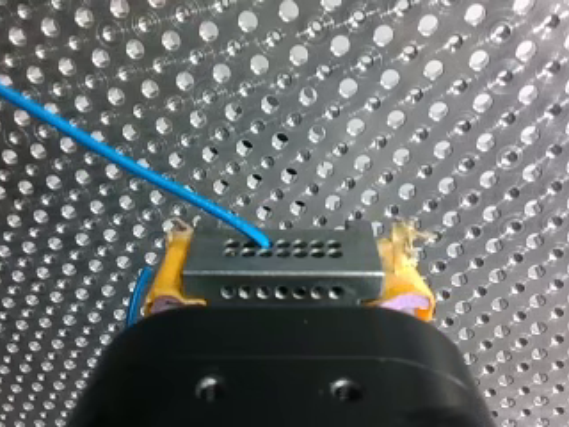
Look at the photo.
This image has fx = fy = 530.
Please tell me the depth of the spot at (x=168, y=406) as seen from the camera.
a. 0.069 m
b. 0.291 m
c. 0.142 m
a. 0.069 m
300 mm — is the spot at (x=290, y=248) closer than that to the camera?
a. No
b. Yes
b. Yes
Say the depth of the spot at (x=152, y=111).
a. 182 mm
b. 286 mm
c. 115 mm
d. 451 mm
b. 286 mm
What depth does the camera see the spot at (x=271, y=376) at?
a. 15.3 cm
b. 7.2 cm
b. 7.2 cm
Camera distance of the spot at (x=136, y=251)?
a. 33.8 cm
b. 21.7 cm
a. 33.8 cm
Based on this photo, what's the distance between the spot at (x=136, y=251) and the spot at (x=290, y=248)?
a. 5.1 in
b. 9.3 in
b. 9.3 in
